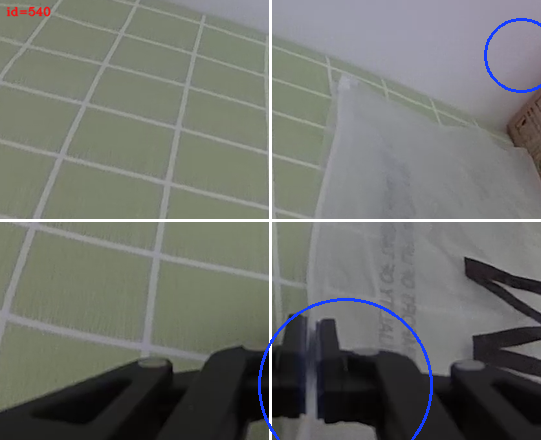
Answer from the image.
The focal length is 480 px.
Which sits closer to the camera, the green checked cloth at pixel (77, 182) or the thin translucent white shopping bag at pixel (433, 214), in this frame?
The green checked cloth
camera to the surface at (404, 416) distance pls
Approximately 72 mm
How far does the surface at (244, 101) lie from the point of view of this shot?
Approximately 277 mm
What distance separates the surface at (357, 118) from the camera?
Approximately 314 mm
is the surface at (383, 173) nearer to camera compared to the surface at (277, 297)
Nope
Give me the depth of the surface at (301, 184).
Approximately 244 mm
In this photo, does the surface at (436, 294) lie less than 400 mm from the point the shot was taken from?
Yep
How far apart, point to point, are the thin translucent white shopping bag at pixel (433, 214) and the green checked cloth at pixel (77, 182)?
Approximately 194 mm
